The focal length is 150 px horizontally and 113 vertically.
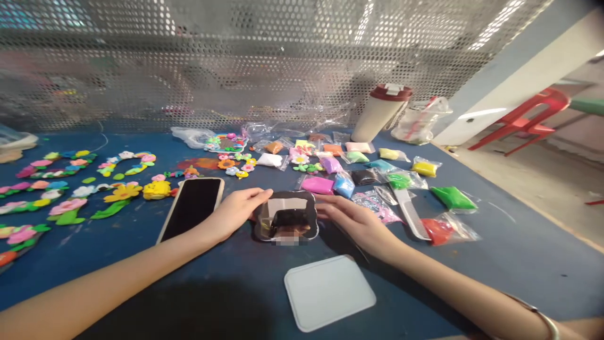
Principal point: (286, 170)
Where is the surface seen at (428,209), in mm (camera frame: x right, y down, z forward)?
(281, 103, 296)

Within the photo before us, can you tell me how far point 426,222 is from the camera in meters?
0.265

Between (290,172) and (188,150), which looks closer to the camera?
(290,172)

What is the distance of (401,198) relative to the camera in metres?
0.310

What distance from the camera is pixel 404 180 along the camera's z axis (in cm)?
33.2

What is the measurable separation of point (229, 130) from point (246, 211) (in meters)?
0.431

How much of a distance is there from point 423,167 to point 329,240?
345 mm

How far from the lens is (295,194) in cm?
26.0

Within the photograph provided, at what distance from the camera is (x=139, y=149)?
0.418 metres

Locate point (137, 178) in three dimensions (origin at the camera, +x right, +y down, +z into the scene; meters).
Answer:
(-0.339, 0.026, 0.341)

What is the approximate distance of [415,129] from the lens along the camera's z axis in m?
0.474

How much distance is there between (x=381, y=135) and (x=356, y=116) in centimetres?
13.3

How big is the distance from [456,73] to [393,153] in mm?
309

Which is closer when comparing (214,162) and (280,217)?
(214,162)

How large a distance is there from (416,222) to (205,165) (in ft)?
1.553

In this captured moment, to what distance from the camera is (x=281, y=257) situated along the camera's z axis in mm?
227

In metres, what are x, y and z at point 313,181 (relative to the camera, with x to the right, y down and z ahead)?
(0.060, 0.033, 0.333)

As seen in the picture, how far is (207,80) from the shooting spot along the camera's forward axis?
48.68 inches

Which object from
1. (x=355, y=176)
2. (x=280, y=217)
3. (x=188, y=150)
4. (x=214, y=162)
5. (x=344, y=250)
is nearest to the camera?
(x=344, y=250)

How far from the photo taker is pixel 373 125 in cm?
42.7

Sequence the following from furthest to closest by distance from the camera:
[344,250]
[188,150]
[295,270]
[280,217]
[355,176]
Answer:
1. [280,217]
2. [188,150]
3. [355,176]
4. [344,250]
5. [295,270]

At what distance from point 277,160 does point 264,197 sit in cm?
15.5
